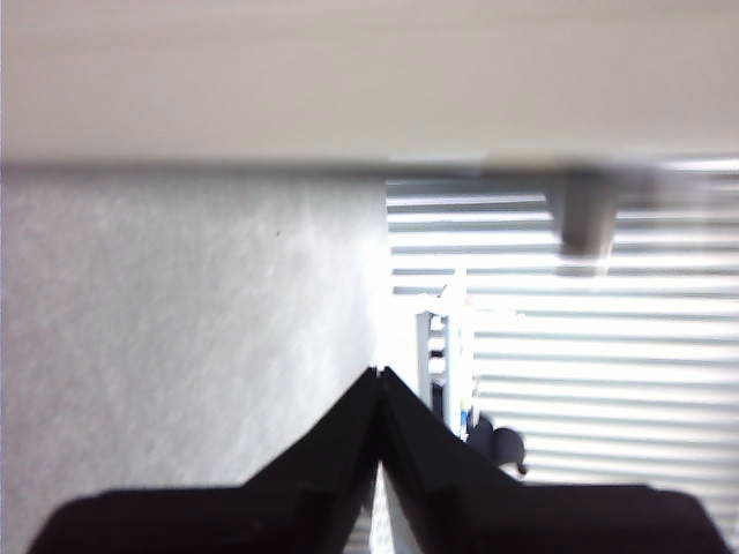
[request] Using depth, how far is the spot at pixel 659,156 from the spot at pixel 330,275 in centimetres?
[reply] 37.8 centimeters
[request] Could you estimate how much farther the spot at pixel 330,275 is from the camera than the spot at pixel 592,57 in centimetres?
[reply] 37.1 centimeters
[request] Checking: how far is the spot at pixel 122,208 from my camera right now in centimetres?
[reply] 22.7 centimeters
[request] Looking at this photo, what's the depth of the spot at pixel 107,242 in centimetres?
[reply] 21.9 centimeters
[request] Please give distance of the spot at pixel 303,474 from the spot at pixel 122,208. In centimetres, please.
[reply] 18.6 centimeters
